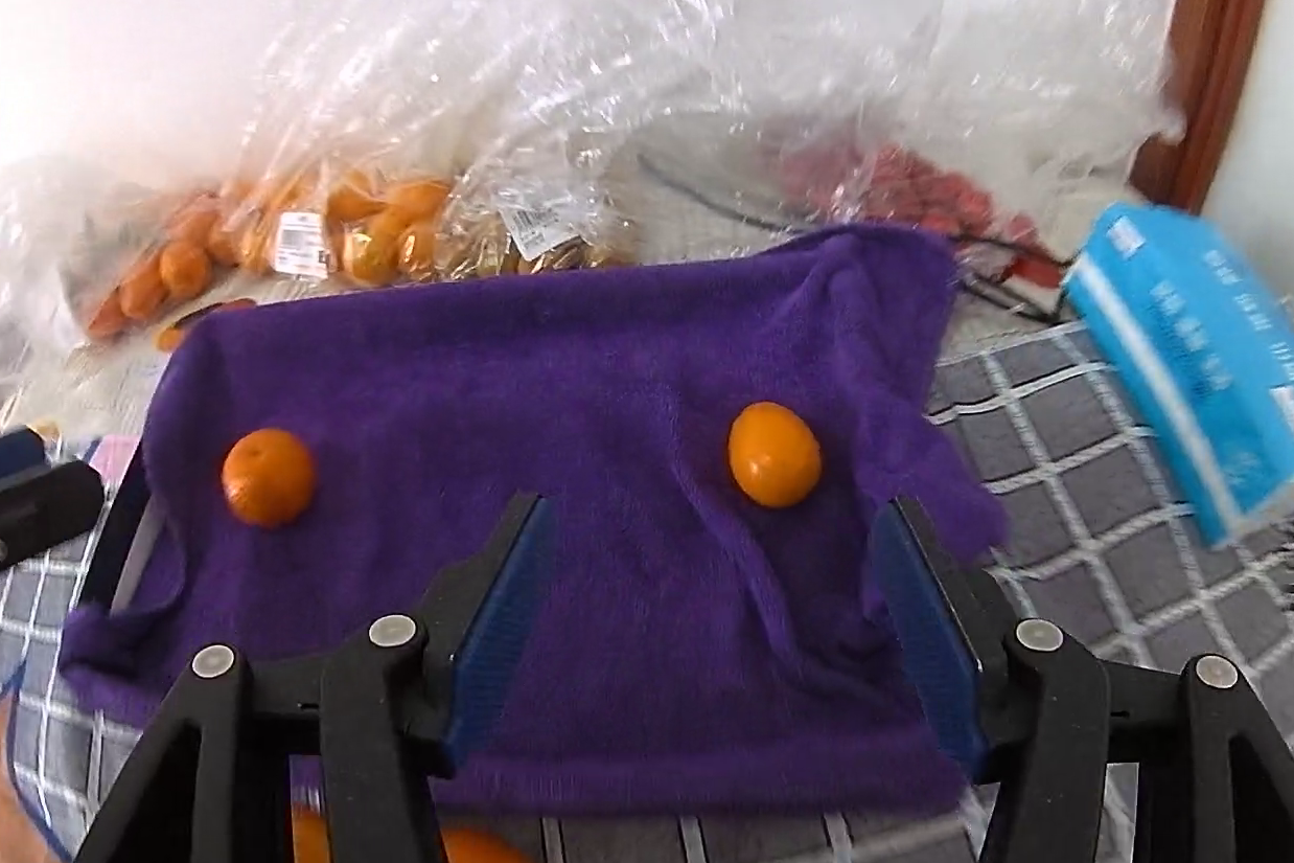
If the smaller egg-shaped orange fruit seen at x=769, y=444 and the blue tissue pack got mixed up and traded places, where would the blue tissue pack sit relative to the smaller egg-shaped orange fruit seen at x=769, y=444 afterward, right or left? Return JSON. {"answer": "left"}
To drag the smaller egg-shaped orange fruit seen at x=769, y=444 away from the blue tissue pack, should I pull it leftward in the picture? Return JSON. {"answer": "yes"}
